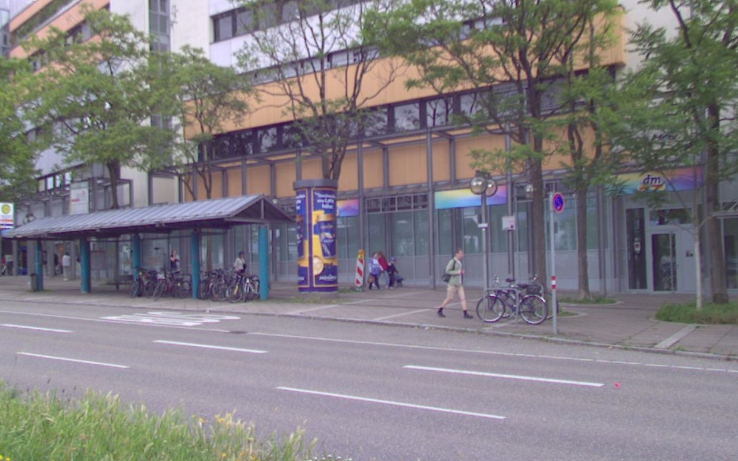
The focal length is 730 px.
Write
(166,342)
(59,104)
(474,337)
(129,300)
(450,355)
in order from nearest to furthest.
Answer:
(450,355) < (166,342) < (474,337) < (129,300) < (59,104)

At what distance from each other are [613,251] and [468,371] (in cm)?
1950

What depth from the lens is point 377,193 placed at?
3257 cm

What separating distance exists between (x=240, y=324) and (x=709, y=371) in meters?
11.9

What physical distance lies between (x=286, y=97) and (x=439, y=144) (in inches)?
285

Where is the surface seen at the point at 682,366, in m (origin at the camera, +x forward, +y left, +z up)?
(12.02, -5.01, -2.13)

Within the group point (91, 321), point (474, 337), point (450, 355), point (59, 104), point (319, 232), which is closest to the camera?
point (450, 355)

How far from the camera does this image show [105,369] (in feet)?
34.1

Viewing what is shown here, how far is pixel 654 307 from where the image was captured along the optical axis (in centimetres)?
2238

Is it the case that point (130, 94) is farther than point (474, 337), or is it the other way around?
point (130, 94)

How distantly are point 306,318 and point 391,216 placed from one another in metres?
14.0

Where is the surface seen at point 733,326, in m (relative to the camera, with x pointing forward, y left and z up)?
(17.20, -8.30, -2.14)

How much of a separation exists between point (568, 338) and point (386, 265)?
55.9 ft

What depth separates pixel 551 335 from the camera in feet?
51.6

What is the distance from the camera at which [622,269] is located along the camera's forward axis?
2853 cm

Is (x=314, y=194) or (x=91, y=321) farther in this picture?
(x=314, y=194)

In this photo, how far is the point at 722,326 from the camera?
17373mm

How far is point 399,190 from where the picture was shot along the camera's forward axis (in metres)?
32.7

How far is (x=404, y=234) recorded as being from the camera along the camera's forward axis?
3347 centimetres

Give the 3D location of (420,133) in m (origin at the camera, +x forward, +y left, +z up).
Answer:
(30.30, -2.08, 3.89)

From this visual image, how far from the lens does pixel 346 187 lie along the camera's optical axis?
35.0 metres

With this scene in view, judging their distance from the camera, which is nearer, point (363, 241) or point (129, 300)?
point (129, 300)

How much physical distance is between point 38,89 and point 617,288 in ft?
86.2
